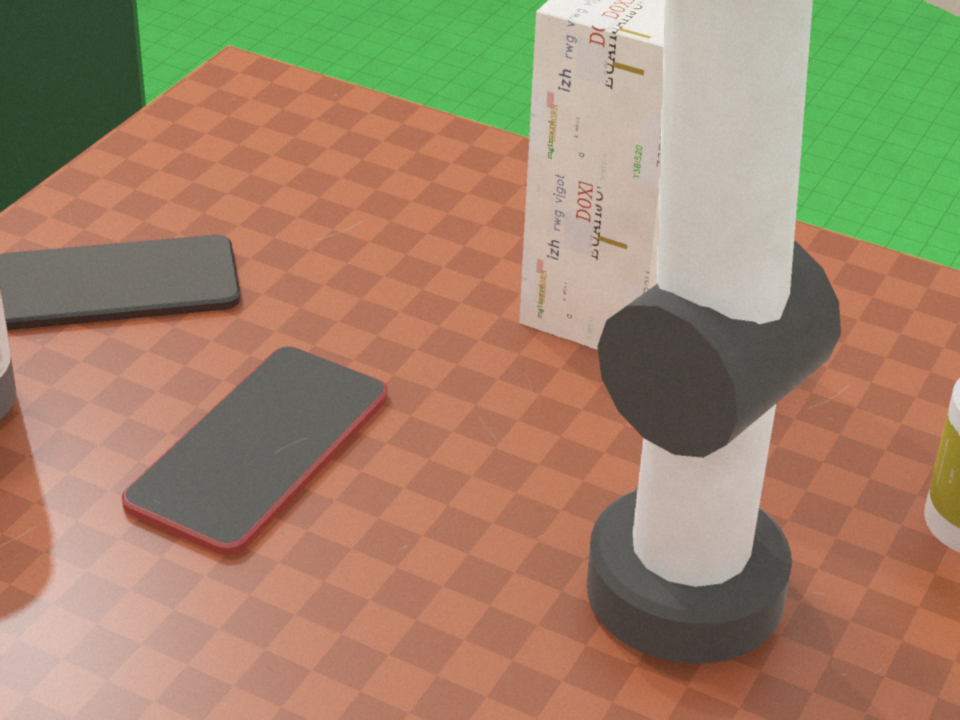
Q1. camera to the phone at [255, 450] distance pls
In cm, please.
A1. 98.9

Q2. how far is point [796, 406] from point [734, 533] in real life
In cm, please.
A2. 19.4

Q3. distance from the box at [592, 164] to point [709, 613]? In cm, please.
A3. 26.4

Q4. What's the camera's distance to the box at [592, 164]? In cm, please.
A4. 100.7

Q5. Find the depth of point [591, 179]. In cm, please.
A5. 101.3

Q6. ok so point [536, 107] and point [369, 177], which one is further away from the camera in this shot
A6. point [369, 177]

